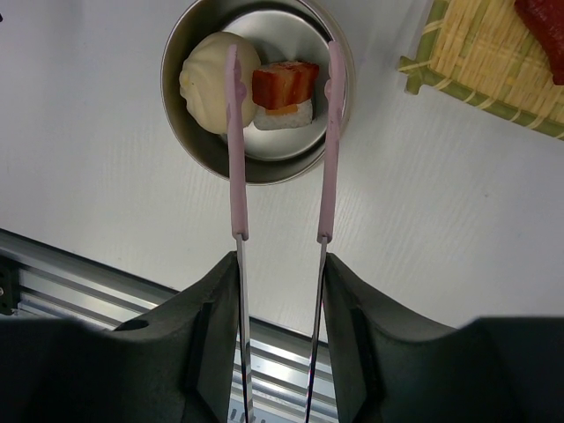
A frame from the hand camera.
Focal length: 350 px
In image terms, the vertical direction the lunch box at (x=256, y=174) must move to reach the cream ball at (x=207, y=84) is up.
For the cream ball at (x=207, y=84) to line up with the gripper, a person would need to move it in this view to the right.
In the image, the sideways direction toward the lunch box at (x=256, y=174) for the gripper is left.
